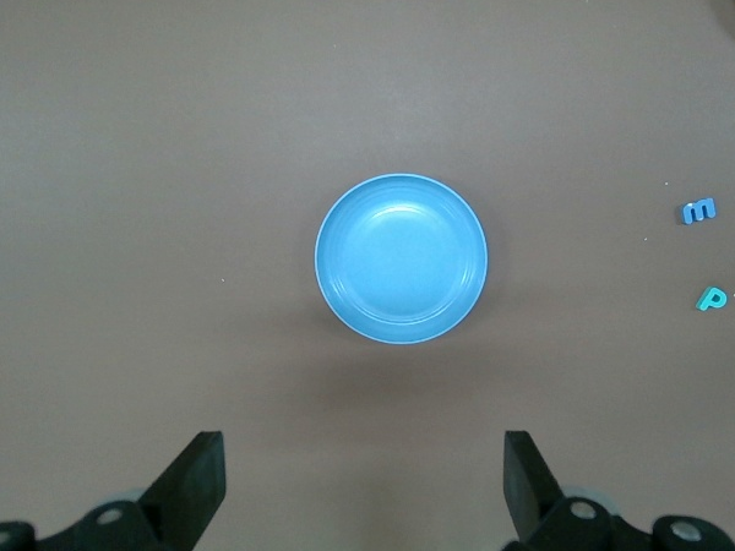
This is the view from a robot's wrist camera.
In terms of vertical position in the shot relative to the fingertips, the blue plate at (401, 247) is further up.
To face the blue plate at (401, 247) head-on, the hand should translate 1 in to the right and 2 in up.
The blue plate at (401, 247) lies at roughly 22 in from the camera.
